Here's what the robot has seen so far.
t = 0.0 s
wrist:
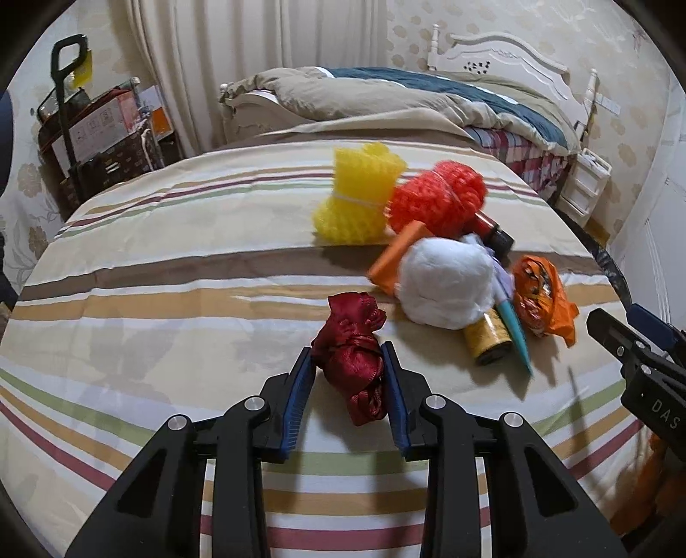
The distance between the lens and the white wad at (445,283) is 0.123 m.
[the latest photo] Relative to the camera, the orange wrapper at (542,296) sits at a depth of 0.123 m.
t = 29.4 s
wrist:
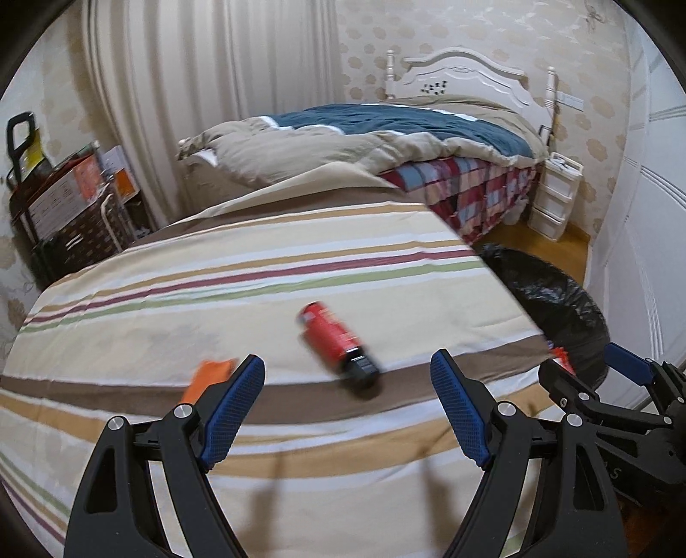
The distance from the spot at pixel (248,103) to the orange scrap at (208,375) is 2.072 m.
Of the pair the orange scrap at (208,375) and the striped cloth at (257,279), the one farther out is the striped cloth.
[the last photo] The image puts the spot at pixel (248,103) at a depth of 1.510 m.
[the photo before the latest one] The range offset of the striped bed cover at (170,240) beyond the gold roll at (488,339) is 0.081 m.
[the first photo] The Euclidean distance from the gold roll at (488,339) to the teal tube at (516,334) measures 0.019 m.
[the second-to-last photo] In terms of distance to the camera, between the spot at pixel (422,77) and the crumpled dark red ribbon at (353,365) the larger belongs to the spot at pixel (422,77).
